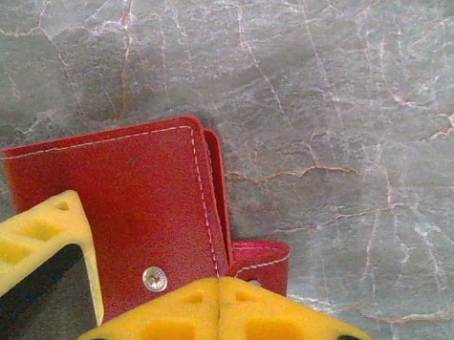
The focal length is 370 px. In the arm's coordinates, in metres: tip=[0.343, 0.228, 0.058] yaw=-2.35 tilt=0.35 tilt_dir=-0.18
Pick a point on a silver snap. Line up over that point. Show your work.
Silver snap: at (154, 277)
Going straight down, the gripper lands at: (242, 236)
Gap right in the picture: about -0.030 m
Gap up in the picture: about -0.013 m
Picture right, in the arm's axes = (cos(yaw), sin(yaw)) = (cos(-2.35), sin(-2.35)) = (-0.703, -0.711)
Picture up, in the arm's axes = (-sin(yaw), cos(yaw)) = (0.711, -0.703)
Move = gap right * picture right + gap up * picture up = -0.030 * (-0.703, -0.711) + (-0.013) * (0.711, -0.703) = (0.012, 0.030) m
New position = tip + move = (0.343, 0.228) + (0.012, 0.030) = (0.355, 0.258) m
Length of the move = sqrt(0.012^2 + 0.030^2) = 0.032 m
Lined up to begin with (within 0.02 m)? 0.032 >= 0.02, so no
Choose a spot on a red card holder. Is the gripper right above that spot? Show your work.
Red card holder: at (148, 180)
Going straight down, the gripper lands at: (242, 236)
Gap right in the picture: about -0.030 m
Gap up in the picture: about 0.021 m
Picture right, in the arm's axes = (cos(yaw), sin(yaw)) = (cos(-2.35), sin(-2.35)) = (-0.703, -0.711)
Picture up, in the arm's axes = (-sin(yaw), cos(yaw)) = (0.711, -0.703)
Move = gap right * picture right + gap up * picture up = -0.030 * (-0.703, -0.711) + 0.021 * (0.711, -0.703) = (0.036, 0.007) m
New position = tip + move = (0.343, 0.228) + (0.036, 0.007) = (0.379, 0.235) m
Length of the move = sqrt(0.036^2 + 0.007^2) = 0.037 m
Lined up (within 0.02 m)? 0.037 >= 0.02, so no
